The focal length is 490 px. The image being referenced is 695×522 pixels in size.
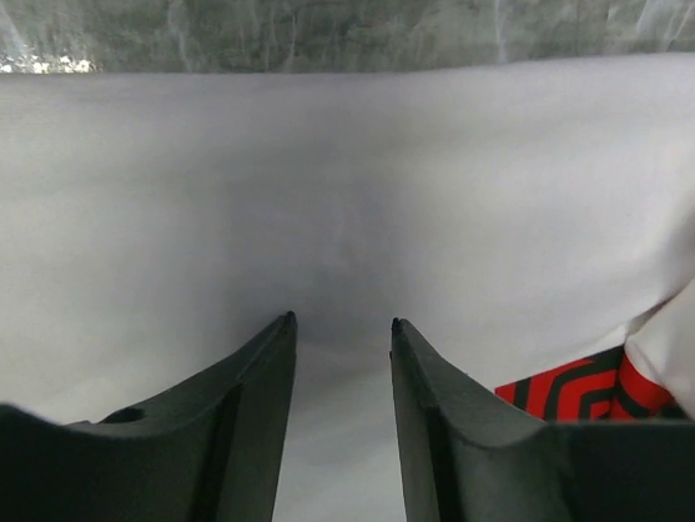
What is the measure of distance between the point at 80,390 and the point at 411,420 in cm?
10.1

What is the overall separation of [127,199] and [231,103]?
0.037m

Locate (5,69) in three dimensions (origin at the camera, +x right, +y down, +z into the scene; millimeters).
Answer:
(-77, -43, 111)

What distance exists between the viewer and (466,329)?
177mm

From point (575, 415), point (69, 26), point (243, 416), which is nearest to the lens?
point (243, 416)

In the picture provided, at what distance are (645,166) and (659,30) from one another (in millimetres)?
47

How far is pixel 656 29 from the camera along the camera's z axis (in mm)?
163

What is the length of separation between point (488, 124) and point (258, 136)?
72 millimetres

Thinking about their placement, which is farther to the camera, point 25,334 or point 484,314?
point 484,314

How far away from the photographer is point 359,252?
0.154 meters

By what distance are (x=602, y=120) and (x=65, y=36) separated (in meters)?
0.162

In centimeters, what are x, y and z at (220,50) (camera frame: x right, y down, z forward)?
(-3.2, -5.3, 12.4)

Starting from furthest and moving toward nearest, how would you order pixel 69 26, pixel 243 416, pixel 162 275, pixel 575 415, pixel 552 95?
pixel 575 415
pixel 552 95
pixel 162 275
pixel 69 26
pixel 243 416

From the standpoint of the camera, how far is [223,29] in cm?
12.3

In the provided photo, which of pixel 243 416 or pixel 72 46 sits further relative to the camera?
pixel 72 46

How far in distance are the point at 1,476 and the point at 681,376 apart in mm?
227

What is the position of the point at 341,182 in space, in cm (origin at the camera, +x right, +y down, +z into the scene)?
(-0.2, -2.3, 14.5)

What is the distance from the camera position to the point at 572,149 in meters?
0.167

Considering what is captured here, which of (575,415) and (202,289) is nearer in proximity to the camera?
(202,289)

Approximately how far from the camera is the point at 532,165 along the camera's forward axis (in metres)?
0.164

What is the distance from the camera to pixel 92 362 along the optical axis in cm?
13.8

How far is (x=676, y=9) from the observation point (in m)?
0.163

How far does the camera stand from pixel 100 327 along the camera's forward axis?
136 mm
